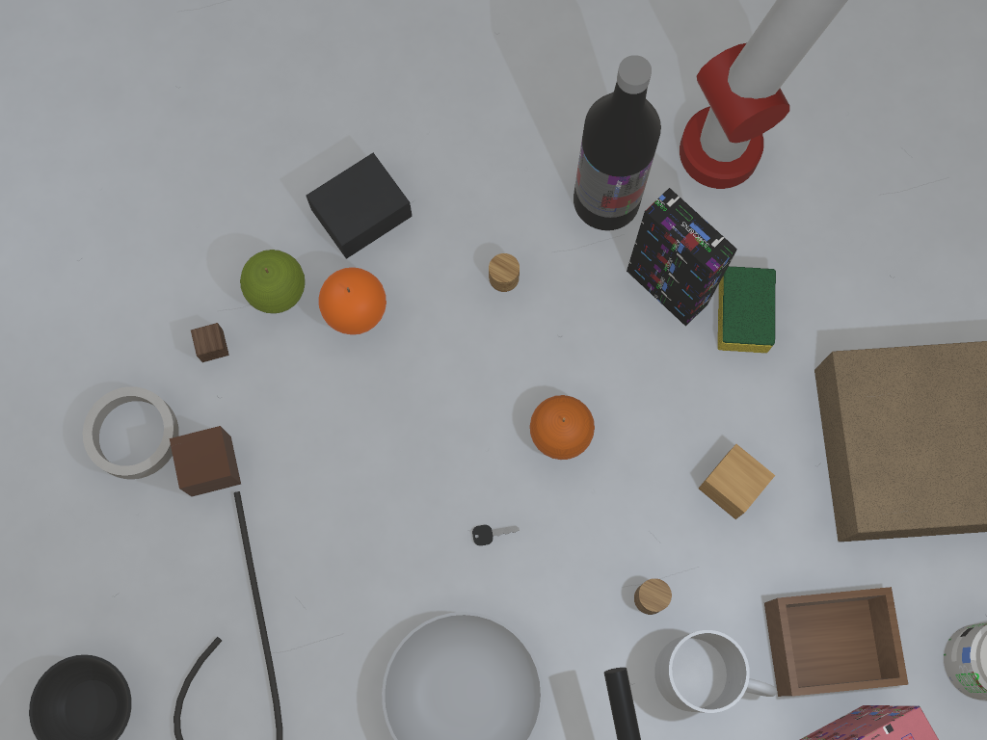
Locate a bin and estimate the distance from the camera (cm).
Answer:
(835, 642), 129.1 cm

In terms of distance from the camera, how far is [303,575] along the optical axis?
51.69 inches

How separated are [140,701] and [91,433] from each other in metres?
0.284

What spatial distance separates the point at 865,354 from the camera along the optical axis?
4.241 ft

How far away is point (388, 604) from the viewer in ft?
4.282

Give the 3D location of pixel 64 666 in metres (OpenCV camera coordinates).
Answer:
(-0.433, 0.299, 1.261)

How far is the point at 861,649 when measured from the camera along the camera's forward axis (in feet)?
4.230

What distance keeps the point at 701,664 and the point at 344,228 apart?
1.957ft

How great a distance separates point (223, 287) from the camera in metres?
1.394

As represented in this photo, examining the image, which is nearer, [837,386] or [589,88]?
[837,386]

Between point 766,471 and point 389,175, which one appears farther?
point 389,175

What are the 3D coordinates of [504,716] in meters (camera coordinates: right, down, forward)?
(0.011, 0.351, 1.270)

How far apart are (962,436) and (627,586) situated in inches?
14.69

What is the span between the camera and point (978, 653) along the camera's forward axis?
119.8cm

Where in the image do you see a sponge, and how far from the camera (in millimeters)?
(747, 309), 1348 millimeters

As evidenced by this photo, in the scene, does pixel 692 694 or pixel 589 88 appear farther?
pixel 589 88

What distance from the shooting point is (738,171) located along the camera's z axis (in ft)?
4.562

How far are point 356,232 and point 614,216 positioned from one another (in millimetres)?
283

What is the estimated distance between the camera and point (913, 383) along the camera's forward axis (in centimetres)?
128.4
